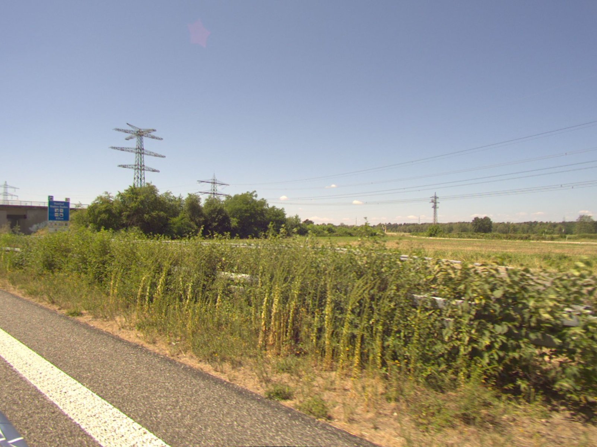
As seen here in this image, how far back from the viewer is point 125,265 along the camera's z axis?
7713 millimetres

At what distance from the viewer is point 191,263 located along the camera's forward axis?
6800 mm

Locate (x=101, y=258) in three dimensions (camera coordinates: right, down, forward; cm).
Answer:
(-440, 77, 810)

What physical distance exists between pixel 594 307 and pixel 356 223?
2.38 meters

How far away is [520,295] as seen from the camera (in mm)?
3318

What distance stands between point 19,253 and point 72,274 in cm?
456

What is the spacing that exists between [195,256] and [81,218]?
81287 mm

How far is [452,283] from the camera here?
12.4 ft

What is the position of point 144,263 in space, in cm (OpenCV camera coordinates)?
(-301, 76, 713)

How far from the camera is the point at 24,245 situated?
11621mm

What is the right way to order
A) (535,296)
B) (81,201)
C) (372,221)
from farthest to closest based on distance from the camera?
(81,201)
(372,221)
(535,296)

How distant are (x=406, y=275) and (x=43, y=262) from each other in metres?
9.99

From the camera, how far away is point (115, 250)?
8.60 meters

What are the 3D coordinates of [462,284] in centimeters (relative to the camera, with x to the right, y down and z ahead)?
(162, 59, 378)

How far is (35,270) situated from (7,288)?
1583mm

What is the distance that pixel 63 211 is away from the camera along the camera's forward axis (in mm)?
68704

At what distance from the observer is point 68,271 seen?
907 cm

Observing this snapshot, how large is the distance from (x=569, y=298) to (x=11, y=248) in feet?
49.8

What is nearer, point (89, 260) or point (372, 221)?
point (372, 221)

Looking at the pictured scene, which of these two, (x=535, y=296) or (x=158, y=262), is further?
(x=158, y=262)

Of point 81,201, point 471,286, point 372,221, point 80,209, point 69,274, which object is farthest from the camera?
point 80,209

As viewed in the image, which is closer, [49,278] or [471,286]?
[471,286]

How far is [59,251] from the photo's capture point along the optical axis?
33.9 ft
